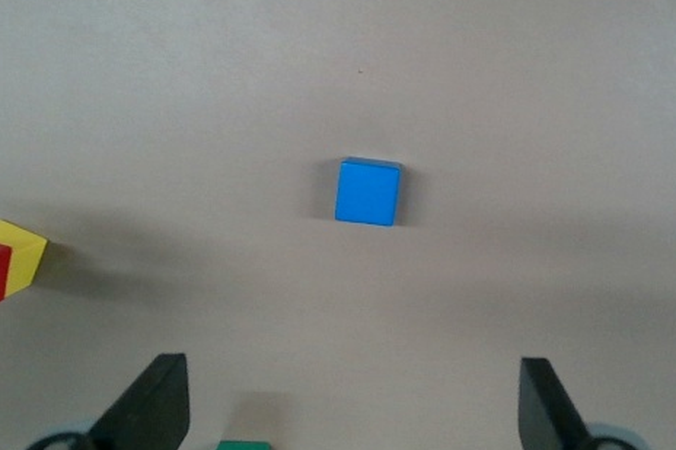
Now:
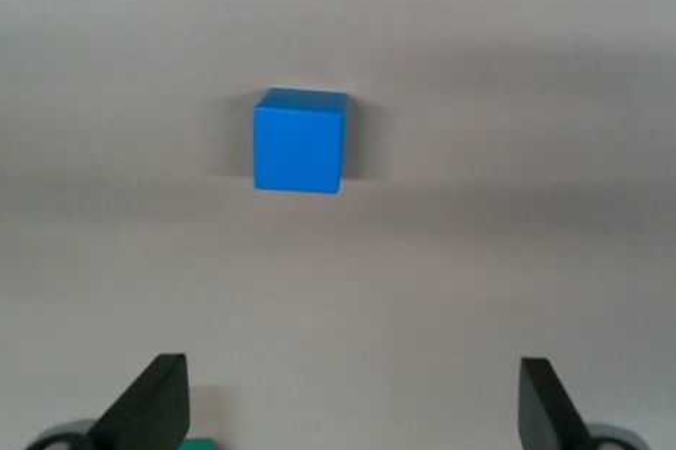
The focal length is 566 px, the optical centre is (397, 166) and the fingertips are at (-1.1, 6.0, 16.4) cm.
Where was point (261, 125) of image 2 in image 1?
[343, 174]
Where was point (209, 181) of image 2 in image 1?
[298, 217]
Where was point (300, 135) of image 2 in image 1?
[370, 182]
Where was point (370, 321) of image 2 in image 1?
[406, 338]
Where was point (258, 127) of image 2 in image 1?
[341, 174]
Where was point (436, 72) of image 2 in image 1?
[464, 151]
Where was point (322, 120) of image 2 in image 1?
[385, 173]
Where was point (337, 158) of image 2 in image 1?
[393, 200]
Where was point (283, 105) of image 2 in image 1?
[358, 163]
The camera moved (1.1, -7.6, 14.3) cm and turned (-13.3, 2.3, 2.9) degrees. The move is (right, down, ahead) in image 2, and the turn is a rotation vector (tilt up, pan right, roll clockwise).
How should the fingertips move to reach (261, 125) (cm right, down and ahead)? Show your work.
Same point in image 1: (343, 174)
Lens distortion: small
With the camera's turn undone = (343, 174) rotated by (13.3, -2.3, -2.9) degrees = (315, 44)
Shift in y = 44 - 125 = -81 px
Pixels from centre = 44 - 166 = -122 px
Depth = (focal length · move down - pixels from centre · move ahead) / shift = (566 · (-7.6) - (-122) · 14.3) / (-81) = (-4301.6 - (-1744.6)) / (-81) = -2557 / (-81) = 31.6 cm
Right of the camera = (x - centre x) · depth / focal length = (261 - 397) · 31.6 / 566 = -7.6 cm
Down from the camera = (y - centre y) · depth / focal length = (125 - 166) · 31.6 / 566 = -2.3 cm
Offset = (right, down, depth) - fingertips = (-7.6, -2.3, 31.6) - (-1.1, 6.0, 16.4) = (-6.5, -8.3, 15.2) cm
Would the fingertips close on that exact spot? no
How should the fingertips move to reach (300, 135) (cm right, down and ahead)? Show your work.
Same point in image 1: (370, 182)
Lens distortion: small
With the camera's turn undone = (370, 182) rotated by (13.3, -2.3, -2.9) degrees = (344, 51)
Shift in y = 51 - 135 = -84 px
Pixels from centre = 51 - 166 = -115 px
Depth = (focal length · move down - pixels from centre · move ahead) / shift = (566 · (-7.6) - (-115) · 14.3) / (-84) = (-4301.6 - (-1644.5)) / (-84) = -2657.1 / (-84) = 31.6 cm
Right of the camera = (x - centre x) · depth / focal length = (300 - 397) · 31.6 / 566 = -5.4 cm
Down from the camera = (y - centre y) · depth / focal length = (135 - 166) · 31.6 / 566 = -1.7 cm
Offset = (right, down, depth) - fingertips = (-5.4, -1.7, 31.6) - (-1.1, 6.0, 16.4) = (-4.3, -7.7, 15.2) cm
Would the fingertips close on that exact spot? no
